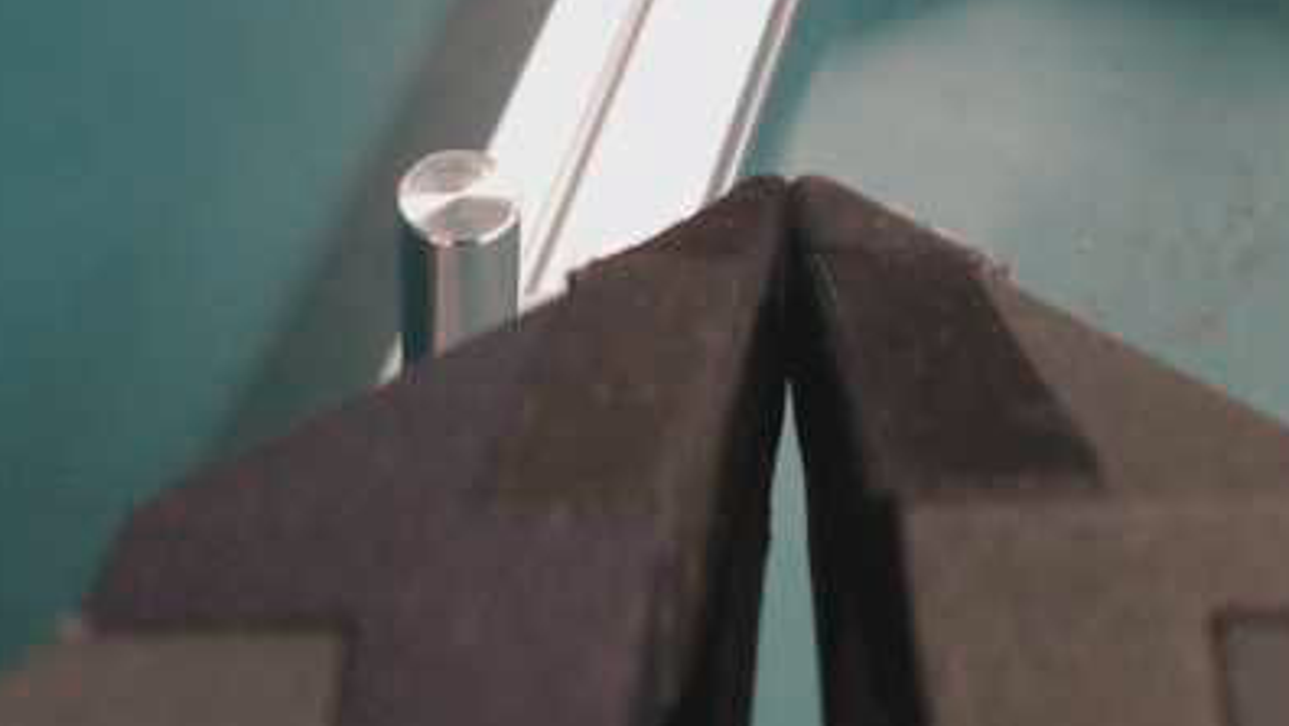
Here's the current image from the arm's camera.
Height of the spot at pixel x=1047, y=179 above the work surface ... 0.000 m.
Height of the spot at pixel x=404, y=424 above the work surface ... 0.162 m.
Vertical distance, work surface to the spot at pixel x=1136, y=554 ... 0.173 m.
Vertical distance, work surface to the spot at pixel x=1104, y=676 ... 0.174 m.
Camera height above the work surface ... 0.228 m.
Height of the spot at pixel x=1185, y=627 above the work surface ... 0.174 m.
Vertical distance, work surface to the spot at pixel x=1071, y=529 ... 0.172 m.
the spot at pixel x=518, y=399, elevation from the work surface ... 0.161 m.
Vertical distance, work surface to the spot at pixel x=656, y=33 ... 0.020 m.
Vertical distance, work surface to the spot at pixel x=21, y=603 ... 0.000 m.
